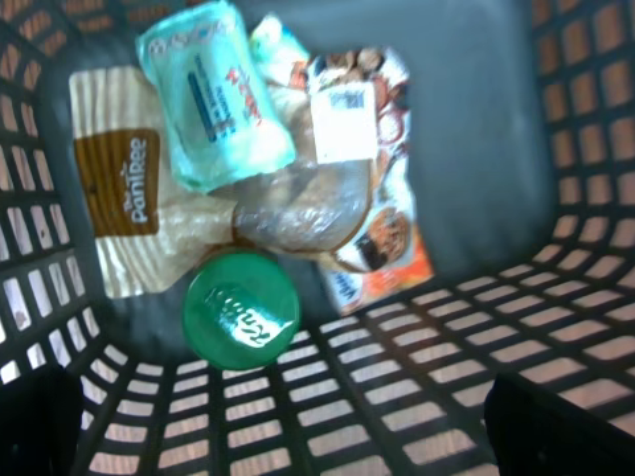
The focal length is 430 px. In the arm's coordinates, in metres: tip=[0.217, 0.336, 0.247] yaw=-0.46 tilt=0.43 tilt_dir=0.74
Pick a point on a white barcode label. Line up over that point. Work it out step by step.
White barcode label: at (344, 103)
Going straight down, the gripper lands at: (234, 283)
Gap right in the image ≈ 0.070 m
Gap up in the image ≈ 0.109 m
Image right, in the arm's axes = (cos(yaw), sin(yaw)) = (cos(-0.46), sin(-0.46)) = (0.896, -0.444)
Image up, in the arm's axes = (-sin(yaw), cos(yaw)) = (0.444, 0.896)
Move = gap right · image right + gap up · image up = 0.070 · (0.896, -0.444) + 0.109 · (0.444, 0.896) = (0.111, 0.067) m
Target = tip + move = (0.217, 0.336) + (0.111, 0.067) = (0.328, 0.403) m
Distance to move = √(0.111² + 0.067²) = 0.130 m
Lined up already (within 0.02 m)? 0.130 ≥ 0.02, so no
